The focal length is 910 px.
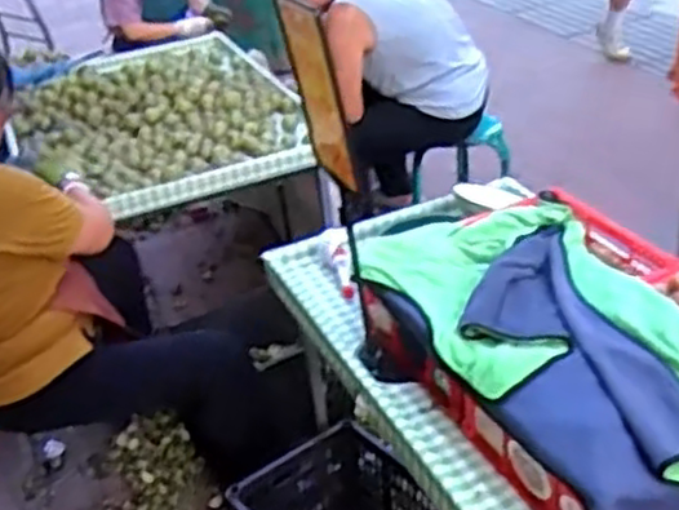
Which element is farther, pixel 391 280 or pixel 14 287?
pixel 14 287

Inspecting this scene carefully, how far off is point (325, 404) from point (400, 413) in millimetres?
590

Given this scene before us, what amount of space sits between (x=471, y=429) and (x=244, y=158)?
115.9 centimetres

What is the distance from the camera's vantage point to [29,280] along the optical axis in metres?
1.725

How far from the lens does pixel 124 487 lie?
2.238m

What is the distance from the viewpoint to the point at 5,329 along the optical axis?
1730 mm

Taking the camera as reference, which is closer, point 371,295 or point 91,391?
point 371,295

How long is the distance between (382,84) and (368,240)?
104.2cm

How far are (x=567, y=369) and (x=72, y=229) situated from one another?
3.259 feet

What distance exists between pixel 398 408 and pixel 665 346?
436mm

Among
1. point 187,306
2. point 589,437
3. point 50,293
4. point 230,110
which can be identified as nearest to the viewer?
point 589,437

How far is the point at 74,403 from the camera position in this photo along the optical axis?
76.63 inches

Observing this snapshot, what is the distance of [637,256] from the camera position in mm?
1603

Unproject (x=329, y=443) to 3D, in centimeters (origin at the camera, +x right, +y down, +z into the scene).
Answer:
(-2.1, 41.5, 199.6)

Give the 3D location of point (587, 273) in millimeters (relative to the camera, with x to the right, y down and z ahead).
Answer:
(396, 29, 1451)

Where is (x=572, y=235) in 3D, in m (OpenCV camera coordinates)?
(0.420, -0.034, 1.642)

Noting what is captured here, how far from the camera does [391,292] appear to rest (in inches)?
60.36

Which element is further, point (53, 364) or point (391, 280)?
point (53, 364)

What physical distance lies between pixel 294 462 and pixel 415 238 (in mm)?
571

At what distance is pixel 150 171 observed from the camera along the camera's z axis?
224.3cm

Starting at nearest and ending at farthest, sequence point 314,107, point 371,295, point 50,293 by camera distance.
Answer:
point 314,107 → point 371,295 → point 50,293

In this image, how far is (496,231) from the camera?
5.372 feet

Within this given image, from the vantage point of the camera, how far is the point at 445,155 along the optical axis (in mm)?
2928
